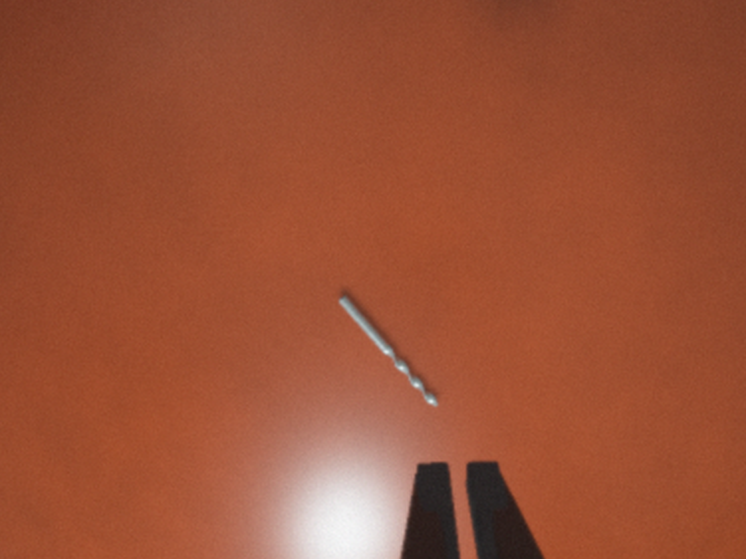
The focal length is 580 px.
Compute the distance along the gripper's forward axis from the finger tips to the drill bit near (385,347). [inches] 4.1 in
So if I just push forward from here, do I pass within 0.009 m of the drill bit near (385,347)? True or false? false
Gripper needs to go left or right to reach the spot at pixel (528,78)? right
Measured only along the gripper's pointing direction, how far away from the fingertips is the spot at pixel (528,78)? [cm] 11.2 cm
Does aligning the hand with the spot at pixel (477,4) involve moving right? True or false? true
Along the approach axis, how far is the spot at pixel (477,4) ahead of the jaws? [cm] 11.4 cm
